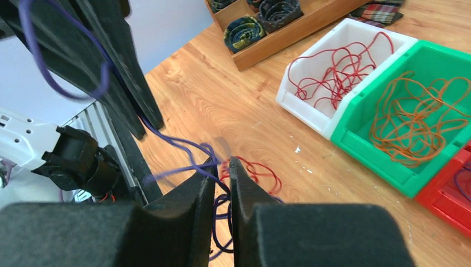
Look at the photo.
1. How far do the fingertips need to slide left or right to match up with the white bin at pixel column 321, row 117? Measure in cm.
right by 13.7
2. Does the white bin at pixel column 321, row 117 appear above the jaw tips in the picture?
yes
